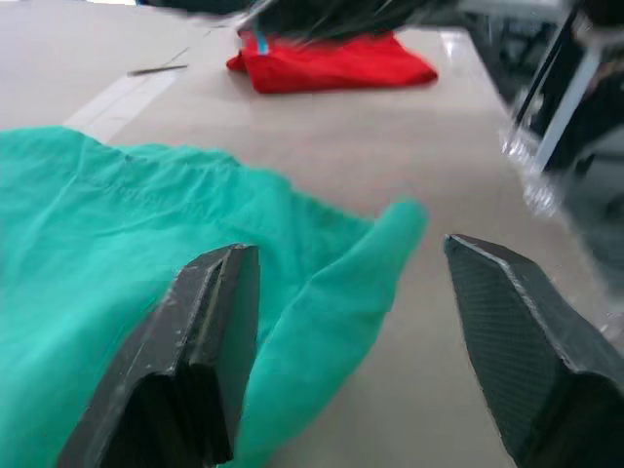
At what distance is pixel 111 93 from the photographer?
41.6cm

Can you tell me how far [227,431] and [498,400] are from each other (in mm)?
50

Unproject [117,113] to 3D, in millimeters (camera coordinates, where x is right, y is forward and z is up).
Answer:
(-191, 375, 117)

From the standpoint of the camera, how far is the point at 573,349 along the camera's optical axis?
5.6cm

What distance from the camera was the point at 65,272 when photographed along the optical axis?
15.4 cm

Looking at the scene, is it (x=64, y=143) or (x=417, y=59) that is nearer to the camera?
(x=64, y=143)

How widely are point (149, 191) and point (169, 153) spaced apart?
0.117ft

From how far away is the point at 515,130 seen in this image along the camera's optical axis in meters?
0.357

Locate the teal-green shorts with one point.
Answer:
[117, 264]

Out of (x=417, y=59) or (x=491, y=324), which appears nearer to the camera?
(x=491, y=324)

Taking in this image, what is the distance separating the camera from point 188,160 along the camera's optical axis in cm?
22.3

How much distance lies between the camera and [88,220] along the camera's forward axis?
182 mm

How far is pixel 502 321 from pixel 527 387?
0.012 m

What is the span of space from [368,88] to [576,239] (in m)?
0.269

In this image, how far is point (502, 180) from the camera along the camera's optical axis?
0.954ft

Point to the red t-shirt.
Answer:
(328, 59)

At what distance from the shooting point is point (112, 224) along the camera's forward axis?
0.180 meters

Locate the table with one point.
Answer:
[322,146]

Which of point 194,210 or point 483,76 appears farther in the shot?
point 483,76

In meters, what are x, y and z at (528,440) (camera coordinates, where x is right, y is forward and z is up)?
(0.035, 0.062, -0.034)
